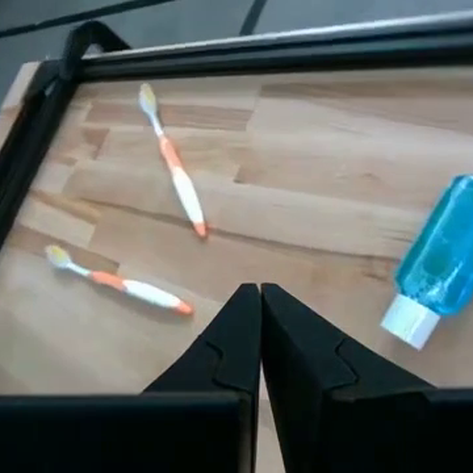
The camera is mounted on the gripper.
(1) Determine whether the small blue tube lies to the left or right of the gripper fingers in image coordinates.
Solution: Right
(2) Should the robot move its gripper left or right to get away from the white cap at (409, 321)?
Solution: Left
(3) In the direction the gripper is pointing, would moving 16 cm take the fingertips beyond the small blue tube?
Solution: Yes
